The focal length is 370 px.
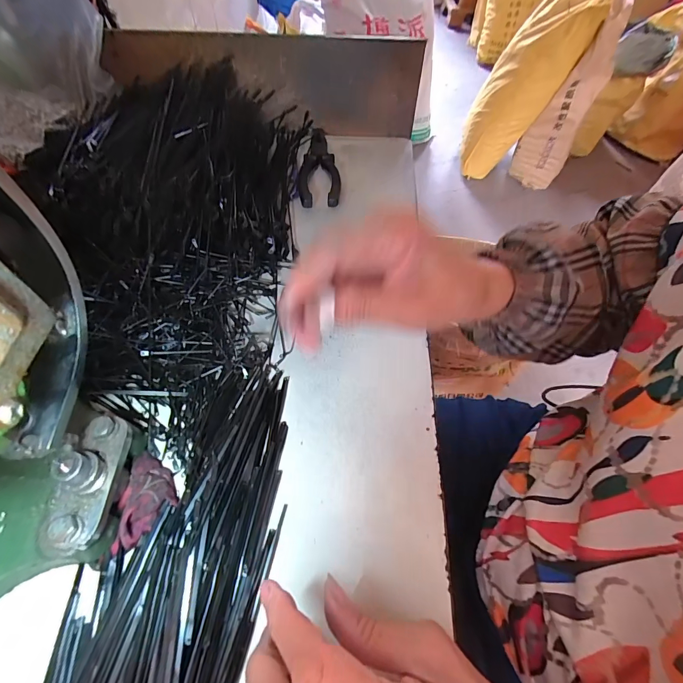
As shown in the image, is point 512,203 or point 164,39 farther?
point 512,203

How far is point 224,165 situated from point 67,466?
307mm

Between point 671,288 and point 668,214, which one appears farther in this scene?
point 668,214

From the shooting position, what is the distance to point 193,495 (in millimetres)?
250

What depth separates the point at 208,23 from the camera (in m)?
1.341

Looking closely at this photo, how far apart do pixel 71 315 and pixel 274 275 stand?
0.627 ft

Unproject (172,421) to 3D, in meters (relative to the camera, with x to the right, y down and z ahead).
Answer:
(-0.131, 0.062, 0.284)

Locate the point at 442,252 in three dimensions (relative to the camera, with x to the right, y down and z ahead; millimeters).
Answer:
(54, -48, 196)

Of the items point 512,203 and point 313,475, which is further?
point 512,203

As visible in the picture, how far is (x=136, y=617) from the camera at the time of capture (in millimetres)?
212

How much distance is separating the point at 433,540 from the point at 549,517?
4.02 inches

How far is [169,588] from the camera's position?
218mm

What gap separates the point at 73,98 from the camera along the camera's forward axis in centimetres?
45.2

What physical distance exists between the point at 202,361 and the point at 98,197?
0.177 metres

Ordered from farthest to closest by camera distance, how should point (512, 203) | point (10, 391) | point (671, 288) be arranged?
point (512, 203), point (671, 288), point (10, 391)

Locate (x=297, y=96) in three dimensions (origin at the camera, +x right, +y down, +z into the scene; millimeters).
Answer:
(-58, -326, 487)

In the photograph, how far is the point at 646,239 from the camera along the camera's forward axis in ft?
0.859

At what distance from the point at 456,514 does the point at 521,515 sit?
9.3 cm

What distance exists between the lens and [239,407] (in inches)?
11.44

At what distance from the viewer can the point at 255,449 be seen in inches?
10.63

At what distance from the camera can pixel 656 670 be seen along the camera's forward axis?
0.642 ft

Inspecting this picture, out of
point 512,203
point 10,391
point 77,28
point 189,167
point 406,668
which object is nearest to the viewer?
point 10,391

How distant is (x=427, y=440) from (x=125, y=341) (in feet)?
0.839
